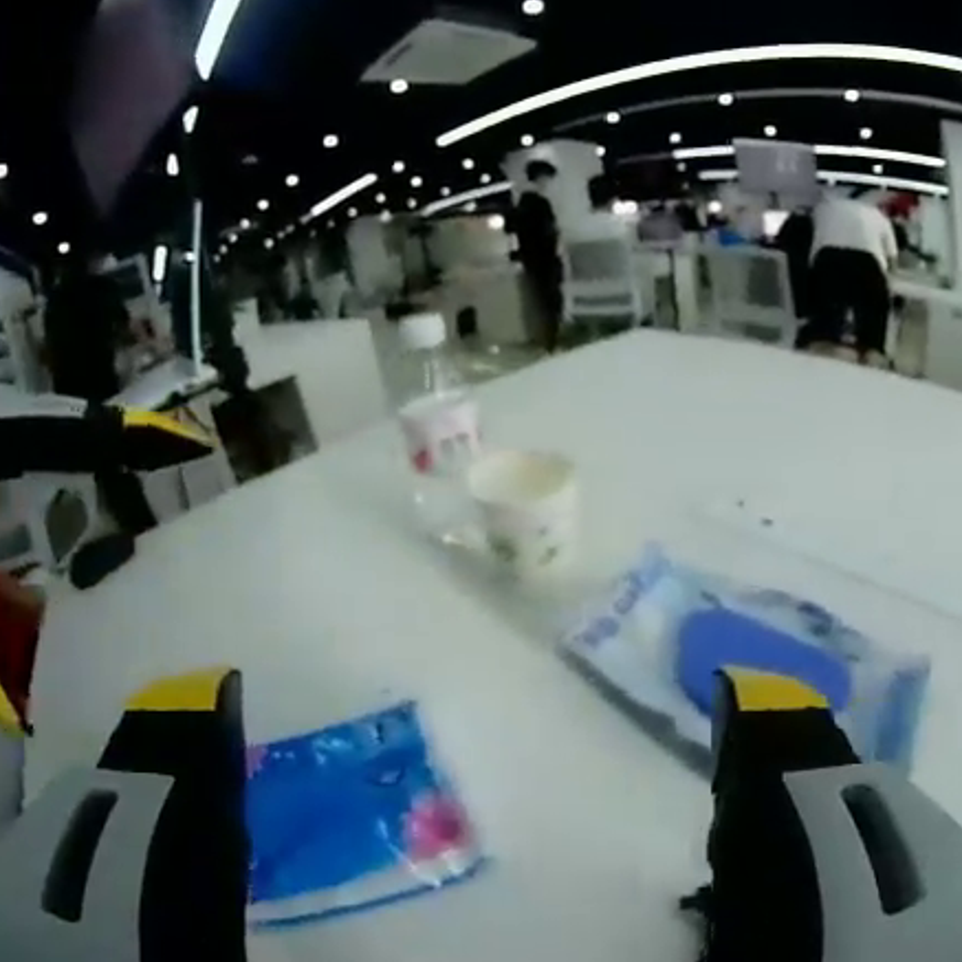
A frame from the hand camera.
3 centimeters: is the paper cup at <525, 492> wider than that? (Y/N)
Y
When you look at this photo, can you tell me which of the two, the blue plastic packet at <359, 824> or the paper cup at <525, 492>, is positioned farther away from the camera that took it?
The farther one is the paper cup.
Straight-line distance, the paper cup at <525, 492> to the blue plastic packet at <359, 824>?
Roughly 8.5 inches in a straight line.
